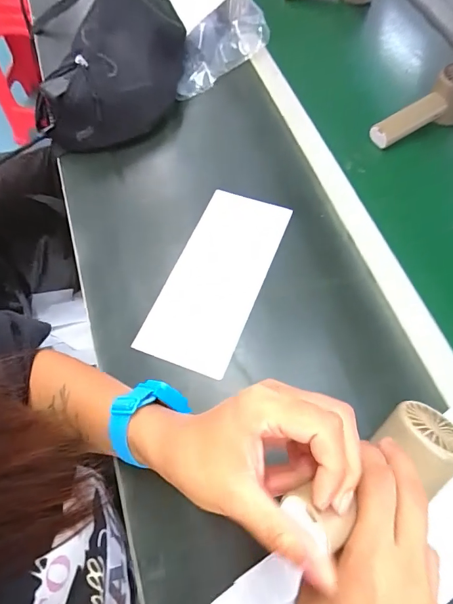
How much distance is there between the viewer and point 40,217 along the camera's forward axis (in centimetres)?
81.2

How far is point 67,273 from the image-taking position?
3.324 ft

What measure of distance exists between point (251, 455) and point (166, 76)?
51.8 cm

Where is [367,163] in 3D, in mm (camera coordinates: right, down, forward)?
(186, -180, 496)

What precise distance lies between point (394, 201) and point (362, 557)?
16.39 inches

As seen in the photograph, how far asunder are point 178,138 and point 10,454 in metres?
0.469

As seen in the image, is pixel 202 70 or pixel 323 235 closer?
pixel 323 235

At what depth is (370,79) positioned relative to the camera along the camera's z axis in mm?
814

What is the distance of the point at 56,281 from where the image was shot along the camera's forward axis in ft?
3.365

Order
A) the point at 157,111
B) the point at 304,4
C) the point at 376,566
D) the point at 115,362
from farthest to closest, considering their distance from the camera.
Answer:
the point at 304,4, the point at 157,111, the point at 115,362, the point at 376,566

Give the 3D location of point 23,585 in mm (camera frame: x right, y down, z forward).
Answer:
(-108, 151, 205)

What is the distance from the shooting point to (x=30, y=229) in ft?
2.715

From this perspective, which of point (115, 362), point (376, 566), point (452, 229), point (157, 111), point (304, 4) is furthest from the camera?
point (304, 4)

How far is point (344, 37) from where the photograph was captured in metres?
0.757

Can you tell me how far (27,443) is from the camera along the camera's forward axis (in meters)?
0.234

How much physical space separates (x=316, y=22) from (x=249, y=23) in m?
0.208

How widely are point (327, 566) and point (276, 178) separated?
424 millimetres

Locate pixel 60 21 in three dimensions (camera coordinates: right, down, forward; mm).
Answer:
(-265, -450, 655)

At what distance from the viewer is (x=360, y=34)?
0.745 meters

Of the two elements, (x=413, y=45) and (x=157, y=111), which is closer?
(x=157, y=111)

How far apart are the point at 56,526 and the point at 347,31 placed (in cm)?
89.9

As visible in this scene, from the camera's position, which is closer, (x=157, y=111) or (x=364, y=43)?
(x=157, y=111)

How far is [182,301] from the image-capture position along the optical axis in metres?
0.465
